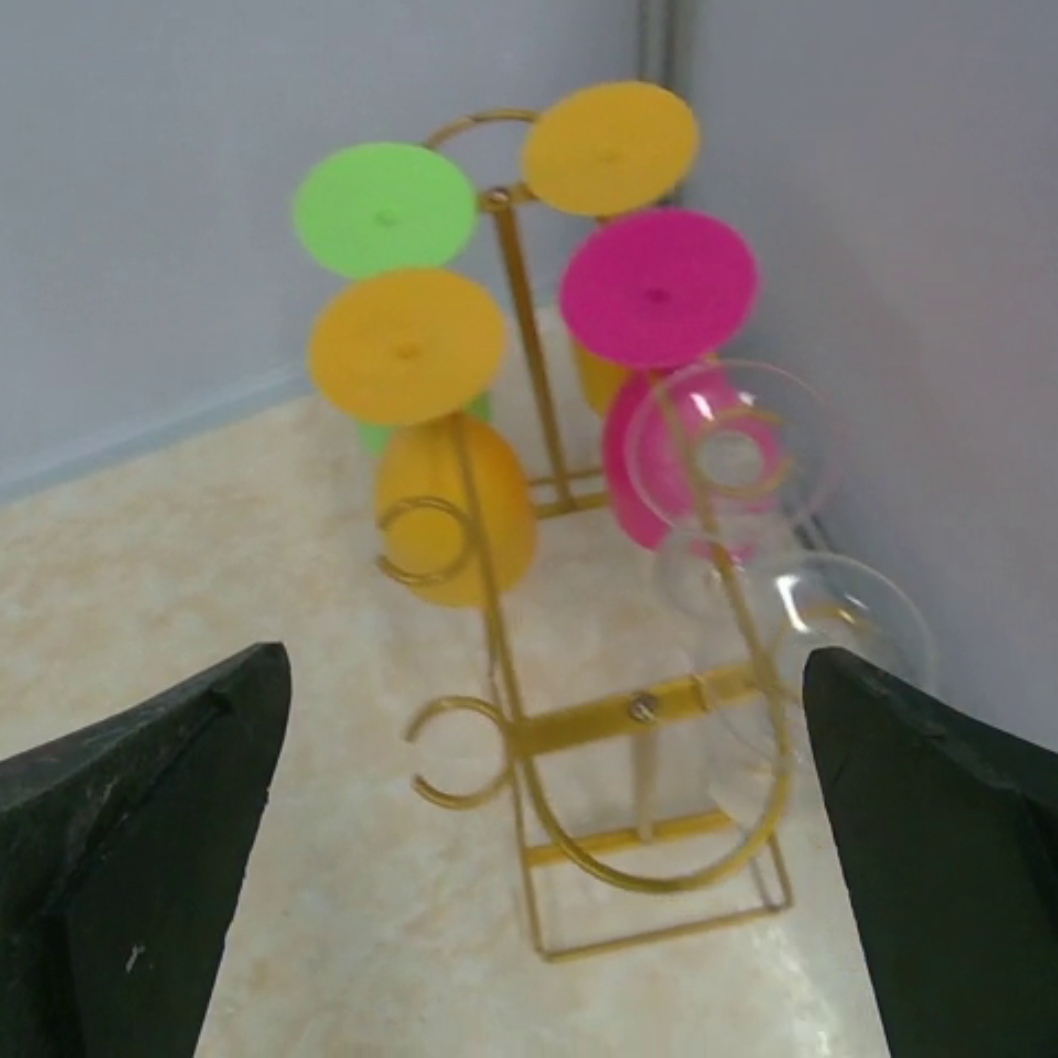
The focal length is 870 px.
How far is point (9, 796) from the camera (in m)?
0.080
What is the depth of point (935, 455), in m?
0.514
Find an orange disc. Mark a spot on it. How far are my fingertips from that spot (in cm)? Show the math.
Where the fingertips would meet: at (546, 653), depth ≈ 14.9 cm
Orange disc: at (408, 342), depth ≈ 32.7 cm
Forward = object depth − fingertip depth = 32.7 − 14.9 = 17.8 cm
Right of the fingertips ≈ -5.7 cm
Down from the fingertips ≈ -9.3 cm
Total distance = √(forward² + right² + down²) = √(17.8² + (-5.7)² + (-9.3)²) = 20.9 cm
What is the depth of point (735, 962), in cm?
52.8
